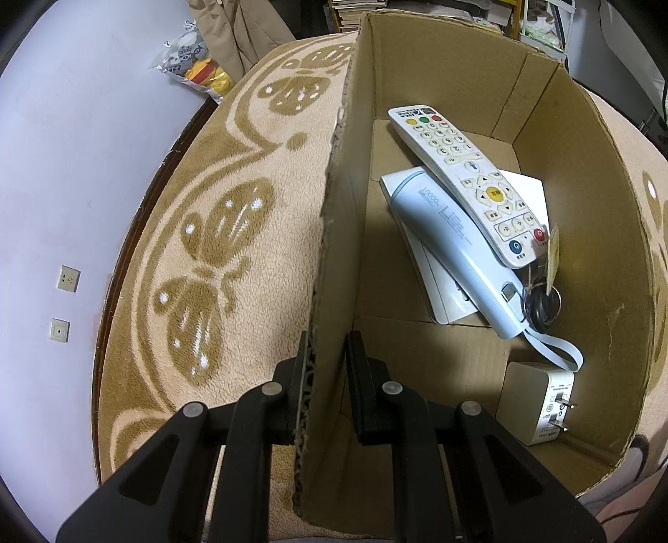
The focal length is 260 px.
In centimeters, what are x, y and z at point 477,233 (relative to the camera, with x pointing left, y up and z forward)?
(-7.8, 2.1, 12.0)

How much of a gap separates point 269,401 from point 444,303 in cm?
11.5

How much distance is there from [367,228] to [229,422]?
142 millimetres

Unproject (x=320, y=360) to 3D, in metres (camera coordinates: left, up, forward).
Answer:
(0.003, -0.024, 0.069)

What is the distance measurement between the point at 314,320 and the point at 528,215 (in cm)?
13.4

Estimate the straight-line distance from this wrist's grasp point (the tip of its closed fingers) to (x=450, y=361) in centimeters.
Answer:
7.9

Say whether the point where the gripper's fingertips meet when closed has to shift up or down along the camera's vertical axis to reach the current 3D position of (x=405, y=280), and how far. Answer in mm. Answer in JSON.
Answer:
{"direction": "up", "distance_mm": 30}

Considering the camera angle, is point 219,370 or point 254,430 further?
point 219,370

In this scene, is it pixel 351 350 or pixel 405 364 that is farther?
pixel 405 364

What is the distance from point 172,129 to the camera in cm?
80.5

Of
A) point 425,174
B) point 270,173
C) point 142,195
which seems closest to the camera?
point 425,174

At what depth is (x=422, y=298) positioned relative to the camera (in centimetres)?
15.5

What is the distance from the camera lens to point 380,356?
5.97 inches

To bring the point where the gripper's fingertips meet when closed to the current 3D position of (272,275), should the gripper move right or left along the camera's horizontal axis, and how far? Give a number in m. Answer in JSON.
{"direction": "left", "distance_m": 0.044}

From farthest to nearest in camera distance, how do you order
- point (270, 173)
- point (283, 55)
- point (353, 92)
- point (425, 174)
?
point (283, 55) > point (270, 173) > point (425, 174) > point (353, 92)

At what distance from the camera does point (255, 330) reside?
0.603 feet

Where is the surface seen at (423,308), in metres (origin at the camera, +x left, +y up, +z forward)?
(-0.058, -0.022, 0.154)

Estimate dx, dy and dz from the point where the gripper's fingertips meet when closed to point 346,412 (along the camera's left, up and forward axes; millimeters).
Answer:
(-10, -52, 14)

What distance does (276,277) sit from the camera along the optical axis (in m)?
0.19

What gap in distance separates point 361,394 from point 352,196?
0.07m

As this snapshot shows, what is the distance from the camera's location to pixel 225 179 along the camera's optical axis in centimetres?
24.1

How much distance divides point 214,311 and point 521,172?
0.29m

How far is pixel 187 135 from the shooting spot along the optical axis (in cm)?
88.0

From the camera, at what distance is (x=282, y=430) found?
0.209ft

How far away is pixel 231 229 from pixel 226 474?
206 mm

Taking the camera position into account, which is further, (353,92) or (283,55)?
(283,55)

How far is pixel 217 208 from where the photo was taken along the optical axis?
9.13 inches
